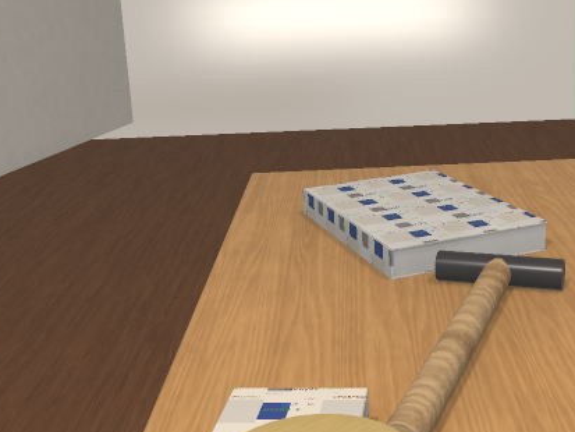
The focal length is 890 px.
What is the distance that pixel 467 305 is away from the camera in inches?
26.24

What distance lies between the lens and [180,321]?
2547 mm

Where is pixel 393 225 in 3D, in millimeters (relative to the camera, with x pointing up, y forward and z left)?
(-9, 863, -102)

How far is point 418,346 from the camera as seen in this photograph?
666mm

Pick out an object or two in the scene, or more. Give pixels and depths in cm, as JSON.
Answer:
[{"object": "book", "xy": [421, 220], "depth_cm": 86.9}, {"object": "hammer", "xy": [467, 328], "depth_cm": 63.2}]

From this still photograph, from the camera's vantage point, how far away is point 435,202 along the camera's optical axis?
36.51 inches

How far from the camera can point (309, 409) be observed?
533 mm

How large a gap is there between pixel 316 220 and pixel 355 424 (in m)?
0.71

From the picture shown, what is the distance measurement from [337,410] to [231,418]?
0.06m

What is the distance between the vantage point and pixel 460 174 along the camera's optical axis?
1149 mm

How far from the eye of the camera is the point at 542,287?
2.453 feet

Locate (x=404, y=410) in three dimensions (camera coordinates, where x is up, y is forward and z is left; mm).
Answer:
(-114, 525, -69)

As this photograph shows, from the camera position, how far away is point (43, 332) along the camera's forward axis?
254.8cm
